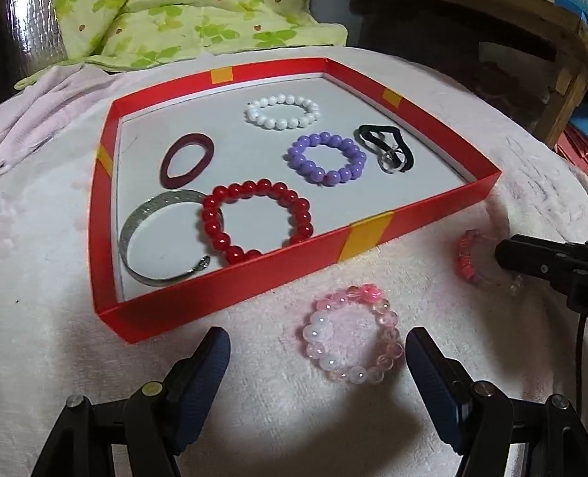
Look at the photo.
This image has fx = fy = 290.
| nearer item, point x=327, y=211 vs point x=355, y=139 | point x=327, y=211 |
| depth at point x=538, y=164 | 265 mm |
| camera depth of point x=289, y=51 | 491 mm |
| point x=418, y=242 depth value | 160 mm |
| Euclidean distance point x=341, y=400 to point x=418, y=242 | 102 mm |
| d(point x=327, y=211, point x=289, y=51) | 485 mm |
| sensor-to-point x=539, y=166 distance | 262 mm |
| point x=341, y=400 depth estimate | 104 mm |
